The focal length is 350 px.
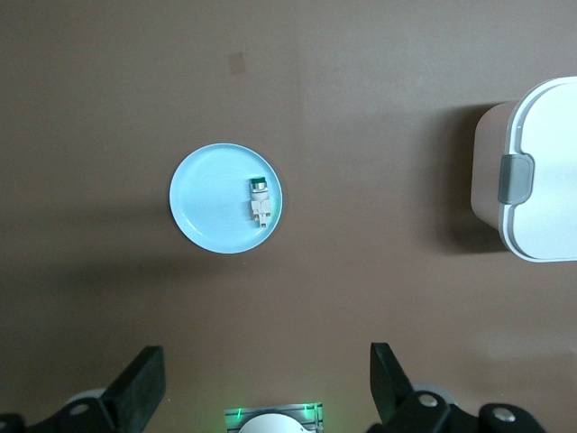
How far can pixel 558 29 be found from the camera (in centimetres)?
54.2

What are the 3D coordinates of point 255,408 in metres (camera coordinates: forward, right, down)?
(0.697, -0.072, 0.377)

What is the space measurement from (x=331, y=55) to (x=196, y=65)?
0.21 meters

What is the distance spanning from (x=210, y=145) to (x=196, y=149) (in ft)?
0.09

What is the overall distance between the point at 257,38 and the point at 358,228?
1.141ft

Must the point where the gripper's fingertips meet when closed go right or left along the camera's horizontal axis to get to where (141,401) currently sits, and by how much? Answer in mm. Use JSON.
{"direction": "left", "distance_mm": 45}

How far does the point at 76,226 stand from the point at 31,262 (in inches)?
4.26

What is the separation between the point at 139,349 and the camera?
65.7 centimetres

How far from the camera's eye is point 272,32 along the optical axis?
1.741 ft

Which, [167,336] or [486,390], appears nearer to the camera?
[167,336]

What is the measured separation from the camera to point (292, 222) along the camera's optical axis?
60.5 centimetres

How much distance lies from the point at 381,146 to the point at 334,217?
0.14 meters

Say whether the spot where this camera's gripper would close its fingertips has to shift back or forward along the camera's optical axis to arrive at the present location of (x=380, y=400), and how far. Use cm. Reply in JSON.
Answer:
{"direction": "back", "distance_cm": 3.1}

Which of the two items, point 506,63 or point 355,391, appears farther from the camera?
point 355,391

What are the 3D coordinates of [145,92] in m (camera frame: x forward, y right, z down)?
(0.546, -0.230, -0.201)

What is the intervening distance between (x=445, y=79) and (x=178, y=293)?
0.58 metres

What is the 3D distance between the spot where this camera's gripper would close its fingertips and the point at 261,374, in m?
0.57

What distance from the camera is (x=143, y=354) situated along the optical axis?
139mm

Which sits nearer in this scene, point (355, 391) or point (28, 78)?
point (28, 78)

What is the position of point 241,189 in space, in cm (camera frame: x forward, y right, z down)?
(58.5, -8.4, -5.1)

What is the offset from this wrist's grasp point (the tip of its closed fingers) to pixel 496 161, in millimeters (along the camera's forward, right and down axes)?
(317, 294, -143)

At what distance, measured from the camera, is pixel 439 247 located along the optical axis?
2.050 feet

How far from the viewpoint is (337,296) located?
0.64 meters

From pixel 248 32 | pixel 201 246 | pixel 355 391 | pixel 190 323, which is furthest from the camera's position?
pixel 355 391

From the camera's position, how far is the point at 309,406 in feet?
2.30

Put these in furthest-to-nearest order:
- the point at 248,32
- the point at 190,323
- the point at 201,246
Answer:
1. the point at 190,323
2. the point at 201,246
3. the point at 248,32

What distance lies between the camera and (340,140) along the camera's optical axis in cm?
57.4
